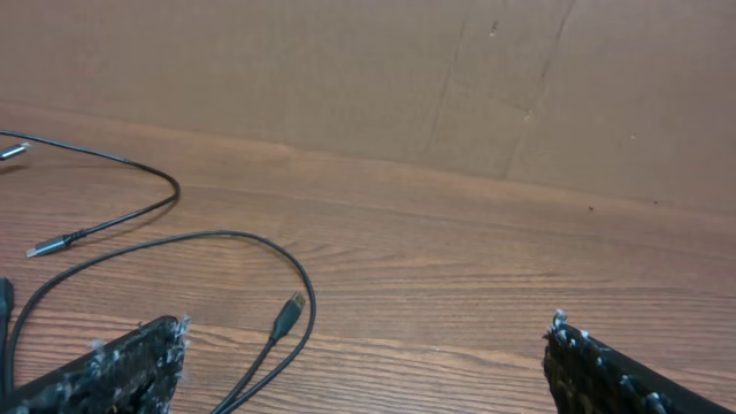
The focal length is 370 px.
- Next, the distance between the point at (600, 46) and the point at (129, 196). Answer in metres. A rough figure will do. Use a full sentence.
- A straight line from the point at (600, 46) to the point at (129, 196) would be 0.67 metres long.
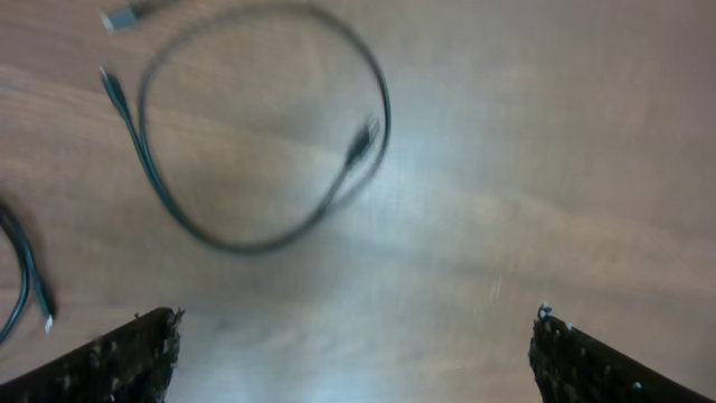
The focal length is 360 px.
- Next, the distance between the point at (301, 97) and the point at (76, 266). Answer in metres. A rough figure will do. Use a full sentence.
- A straight line from the point at (301, 97) to the point at (76, 266) would be 0.23 metres long.
